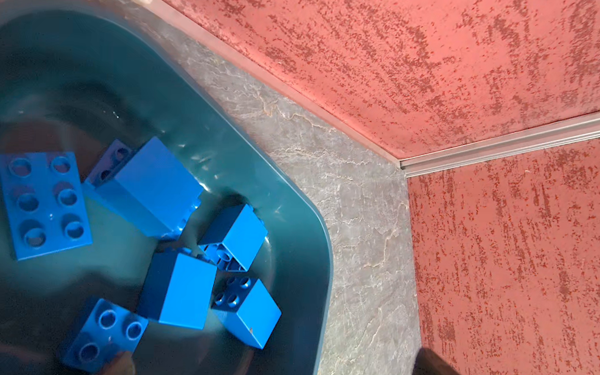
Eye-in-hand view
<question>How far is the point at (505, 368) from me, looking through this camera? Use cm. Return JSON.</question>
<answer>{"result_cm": 54.8}</answer>
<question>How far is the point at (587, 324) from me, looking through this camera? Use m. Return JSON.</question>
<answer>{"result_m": 0.500}</answer>
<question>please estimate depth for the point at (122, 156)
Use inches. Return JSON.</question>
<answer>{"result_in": 6.5}</answer>
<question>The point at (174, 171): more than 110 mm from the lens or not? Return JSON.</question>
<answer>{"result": true}</answer>
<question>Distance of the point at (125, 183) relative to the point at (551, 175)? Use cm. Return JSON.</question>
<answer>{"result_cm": 68.7}</answer>
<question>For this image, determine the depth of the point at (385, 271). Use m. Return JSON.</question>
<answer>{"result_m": 0.490}</answer>
